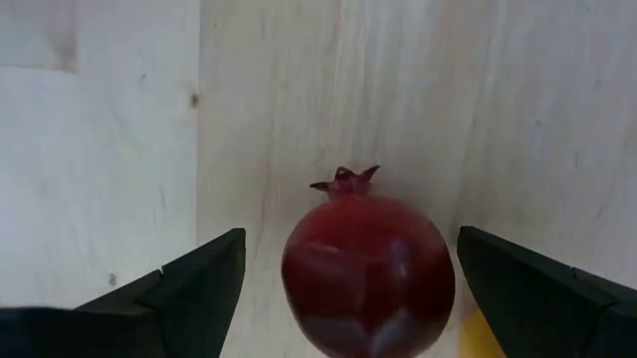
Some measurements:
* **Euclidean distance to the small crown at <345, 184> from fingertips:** 20 millimeters
